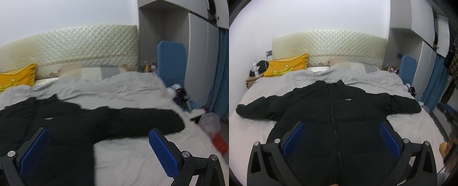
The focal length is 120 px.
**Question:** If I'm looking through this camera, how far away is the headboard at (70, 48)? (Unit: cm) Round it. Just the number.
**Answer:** 113

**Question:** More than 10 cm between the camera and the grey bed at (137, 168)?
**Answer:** yes

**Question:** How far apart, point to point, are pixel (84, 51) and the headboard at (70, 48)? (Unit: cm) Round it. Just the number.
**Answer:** 15

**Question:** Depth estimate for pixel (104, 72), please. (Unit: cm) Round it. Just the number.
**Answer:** 100

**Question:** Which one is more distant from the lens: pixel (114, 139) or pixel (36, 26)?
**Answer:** pixel (36, 26)

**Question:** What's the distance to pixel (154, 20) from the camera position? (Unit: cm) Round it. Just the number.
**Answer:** 120

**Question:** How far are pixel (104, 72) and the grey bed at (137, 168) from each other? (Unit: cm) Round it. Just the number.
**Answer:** 82

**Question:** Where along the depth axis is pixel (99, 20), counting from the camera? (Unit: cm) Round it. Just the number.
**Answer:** 114

